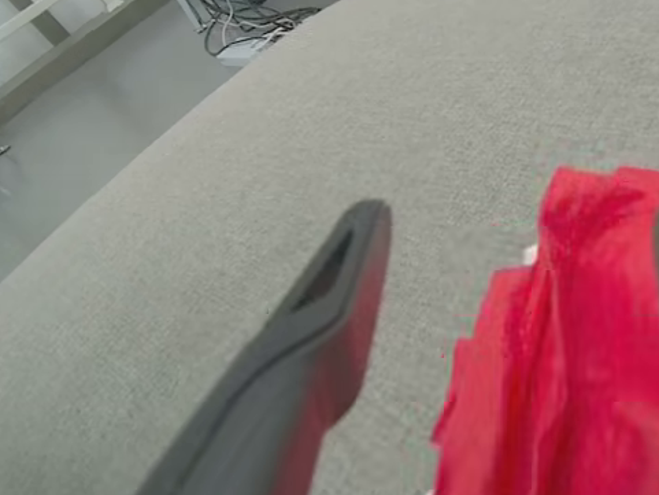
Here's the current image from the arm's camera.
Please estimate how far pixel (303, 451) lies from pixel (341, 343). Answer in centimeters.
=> 1.4
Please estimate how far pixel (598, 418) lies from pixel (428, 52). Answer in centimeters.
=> 29.9
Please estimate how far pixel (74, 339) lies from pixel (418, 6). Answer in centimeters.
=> 29.9
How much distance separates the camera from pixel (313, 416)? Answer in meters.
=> 0.082
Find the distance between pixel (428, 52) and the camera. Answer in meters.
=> 0.402
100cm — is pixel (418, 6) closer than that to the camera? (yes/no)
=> Yes.
